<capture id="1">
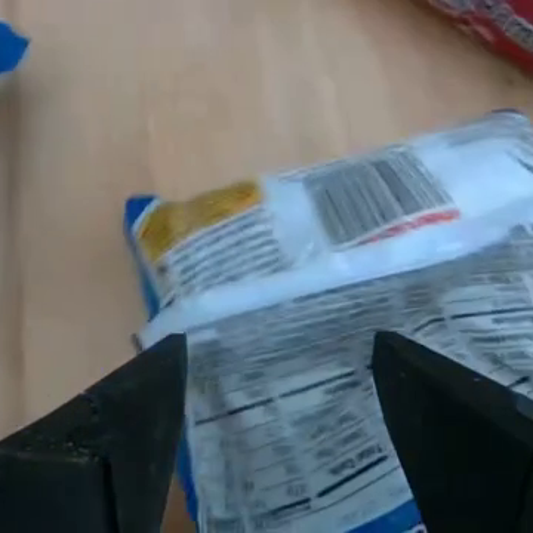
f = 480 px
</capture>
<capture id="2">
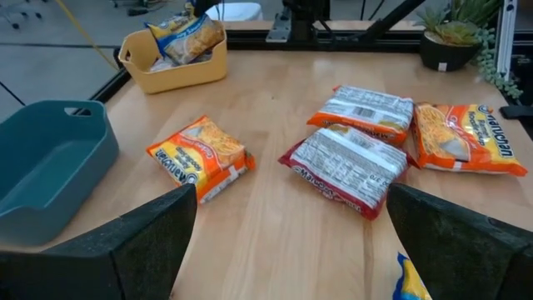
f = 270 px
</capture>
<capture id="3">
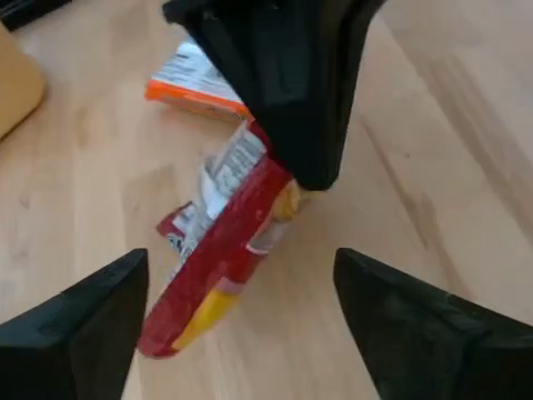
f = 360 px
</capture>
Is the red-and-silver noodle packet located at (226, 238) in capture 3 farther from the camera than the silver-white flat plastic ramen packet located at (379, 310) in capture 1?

Yes

